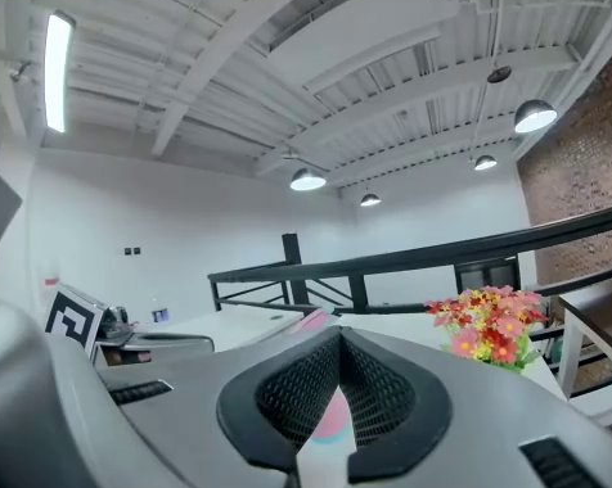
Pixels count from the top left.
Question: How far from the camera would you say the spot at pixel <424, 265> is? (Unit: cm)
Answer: 66.8 centimeters

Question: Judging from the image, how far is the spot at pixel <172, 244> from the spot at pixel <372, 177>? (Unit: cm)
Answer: 498.9 centimeters

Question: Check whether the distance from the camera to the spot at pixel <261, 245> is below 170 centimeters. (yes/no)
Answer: no

